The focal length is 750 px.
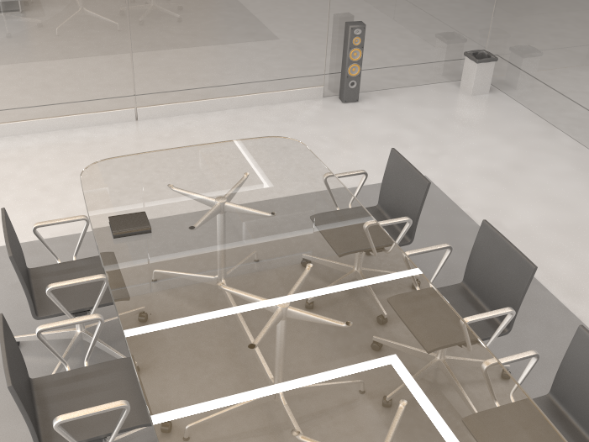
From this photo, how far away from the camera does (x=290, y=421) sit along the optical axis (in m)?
2.63

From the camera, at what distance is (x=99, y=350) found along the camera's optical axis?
154 inches

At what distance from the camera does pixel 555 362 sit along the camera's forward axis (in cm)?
401

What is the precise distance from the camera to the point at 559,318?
14.2ft

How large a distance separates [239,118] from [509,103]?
2525mm

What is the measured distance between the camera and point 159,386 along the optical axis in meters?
2.75

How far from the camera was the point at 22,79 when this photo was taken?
5.77 metres

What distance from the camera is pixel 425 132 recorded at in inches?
250

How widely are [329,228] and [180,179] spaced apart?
0.91 m

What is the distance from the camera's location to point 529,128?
652 cm

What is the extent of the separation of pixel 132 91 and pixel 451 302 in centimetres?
354

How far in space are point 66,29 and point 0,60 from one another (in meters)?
0.55

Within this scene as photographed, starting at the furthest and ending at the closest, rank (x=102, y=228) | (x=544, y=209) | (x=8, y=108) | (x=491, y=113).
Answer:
(x=491, y=113) > (x=8, y=108) > (x=544, y=209) > (x=102, y=228)

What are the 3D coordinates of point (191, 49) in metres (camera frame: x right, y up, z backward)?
(-0.84, 1.41, -6.15)

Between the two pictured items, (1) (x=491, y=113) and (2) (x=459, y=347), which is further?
(1) (x=491, y=113)

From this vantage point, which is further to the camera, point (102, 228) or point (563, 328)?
point (563, 328)

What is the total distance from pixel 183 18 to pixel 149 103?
0.77 m

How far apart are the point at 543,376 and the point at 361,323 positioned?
137 cm

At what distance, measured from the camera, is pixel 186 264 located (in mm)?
3397

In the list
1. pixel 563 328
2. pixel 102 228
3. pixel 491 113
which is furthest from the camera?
pixel 491 113

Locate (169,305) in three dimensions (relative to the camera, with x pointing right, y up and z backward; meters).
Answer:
(-0.53, -0.36, -3.14)

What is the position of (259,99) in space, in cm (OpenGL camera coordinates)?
(-31, 107, -662)

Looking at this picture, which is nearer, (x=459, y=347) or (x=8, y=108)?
(x=459, y=347)
